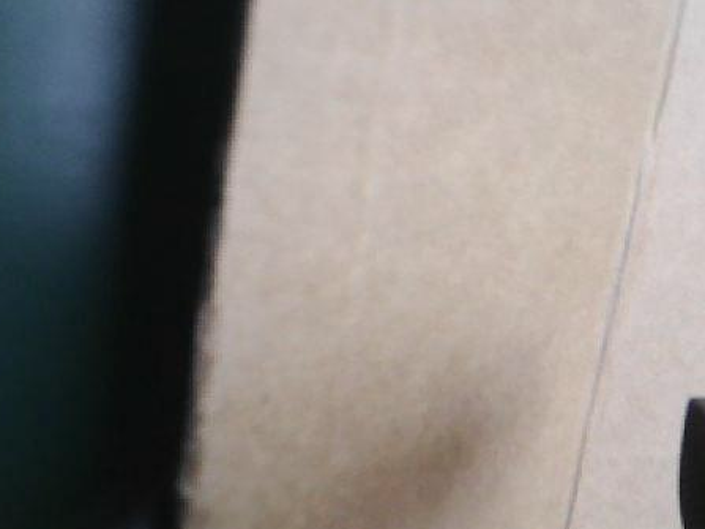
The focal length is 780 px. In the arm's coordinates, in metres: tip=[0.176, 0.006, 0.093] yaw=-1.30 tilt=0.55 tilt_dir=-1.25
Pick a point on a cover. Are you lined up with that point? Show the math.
Cover: at (29, 160)
Spot straight below the gripper: (389, 405)
Gap right in the picture ≈ -0.047 m
Gap up in the picture ≈ 0.050 m
Picture right, in the arm's axes = (cos(yaw), sin(yaw)) = (cos(-1.30), sin(-1.30)) = (0.267, -0.964)
Picture up, in the arm's axes = (-sin(yaw), cos(yaw)) = (0.964, 0.267)
Move = gap right × picture right + gap up × picture up = -0.047 × (0.267, -0.964) + 0.050 × (0.964, 0.267) = (0.036, 0.059) m
Goal = tip + move = (0.176, 0.006) + (0.036, 0.059) = (0.212, 0.065) m
Length of the move = √(0.036² + 0.059²) = 0.069 m
Lined up (within 0.02 m)? 0.069 ≥ 0.02, so no
